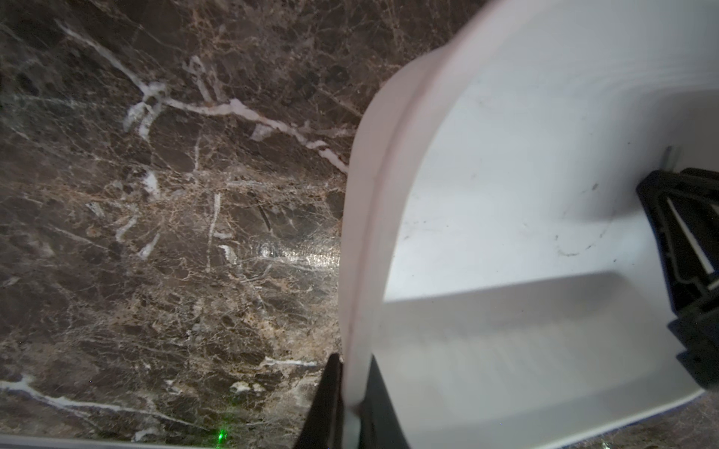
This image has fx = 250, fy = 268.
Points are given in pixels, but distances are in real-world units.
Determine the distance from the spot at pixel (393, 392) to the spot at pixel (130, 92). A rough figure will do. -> approximately 214 mm
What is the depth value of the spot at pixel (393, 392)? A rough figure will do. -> approximately 151 mm
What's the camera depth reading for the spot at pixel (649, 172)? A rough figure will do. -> approximately 147 mm
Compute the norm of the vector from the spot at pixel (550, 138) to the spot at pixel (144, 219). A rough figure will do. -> approximately 239 mm
